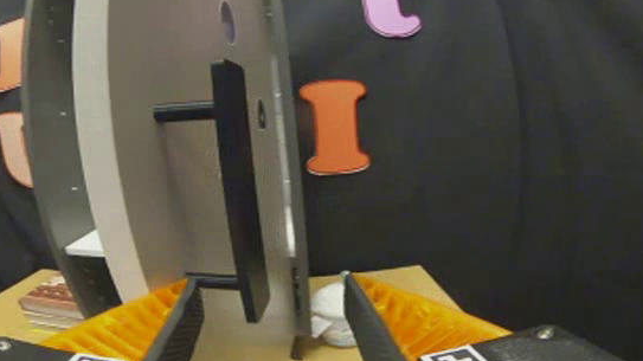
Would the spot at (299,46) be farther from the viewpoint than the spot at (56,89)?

Yes.

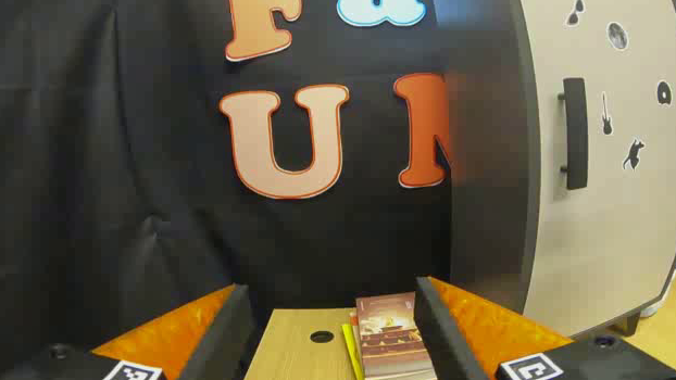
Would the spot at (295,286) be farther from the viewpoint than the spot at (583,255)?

Yes.

